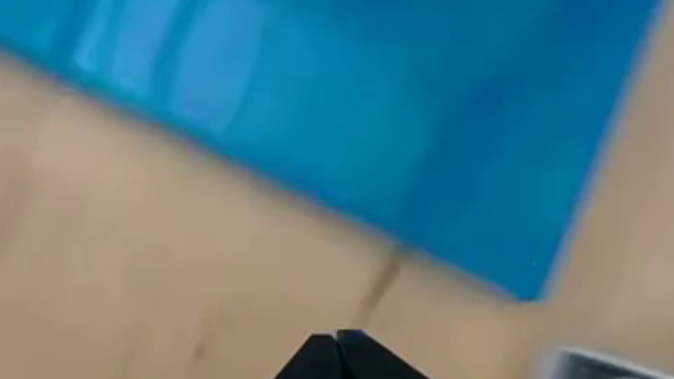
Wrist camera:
depth to the blue case at [310, 52] ... 18.4 cm.
